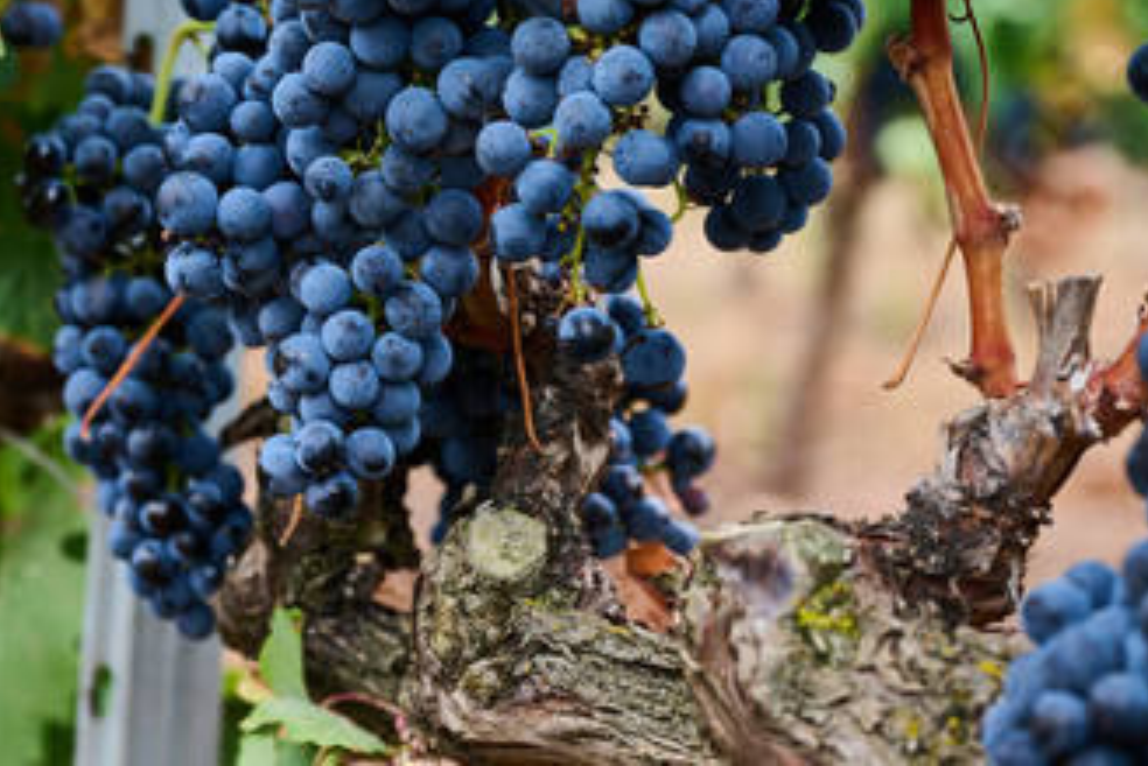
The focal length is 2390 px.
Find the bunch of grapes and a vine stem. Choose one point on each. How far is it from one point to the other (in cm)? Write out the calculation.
Bunch of grapes: at (127, 358), depth: about 63.1 cm
Vine stem: at (964, 190), depth: about 52.8 cm
Offset in the image plane: about 20.4 cm
Depth offset = 63.1 - 52.8 = 10.3 cm
Total distance = sqrt(offset in the image plane^2 + depth offset^2) = sqrt(20.4^2 + 10.3^2) = 22.9 cm
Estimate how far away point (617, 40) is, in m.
0.51
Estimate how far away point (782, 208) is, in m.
0.53
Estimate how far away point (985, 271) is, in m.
0.53
